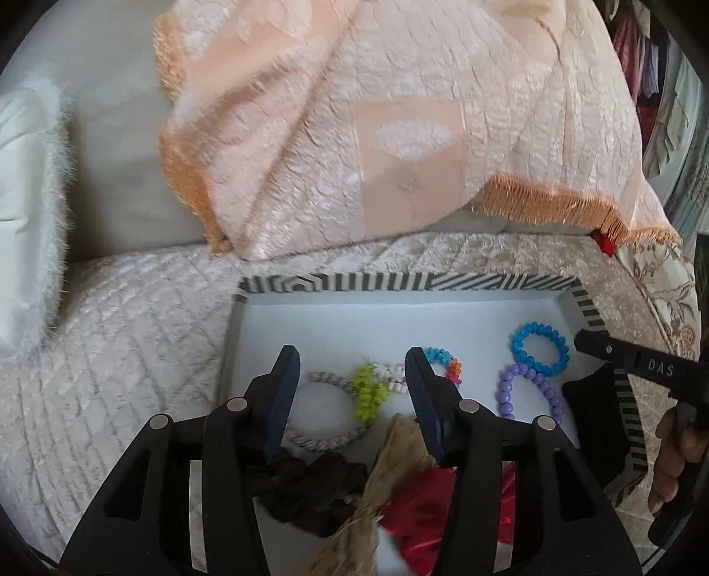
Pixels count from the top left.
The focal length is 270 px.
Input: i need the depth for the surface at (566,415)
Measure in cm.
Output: 16.1 cm.
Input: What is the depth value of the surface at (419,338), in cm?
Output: 20.9 cm.
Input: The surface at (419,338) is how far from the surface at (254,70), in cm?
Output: 25.1 cm.
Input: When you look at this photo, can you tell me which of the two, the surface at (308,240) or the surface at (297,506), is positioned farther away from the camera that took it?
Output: The surface at (308,240).
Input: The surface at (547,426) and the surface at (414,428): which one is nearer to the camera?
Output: The surface at (547,426).
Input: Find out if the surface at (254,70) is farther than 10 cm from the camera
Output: Yep.
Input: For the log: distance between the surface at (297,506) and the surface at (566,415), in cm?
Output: 21.8 cm.
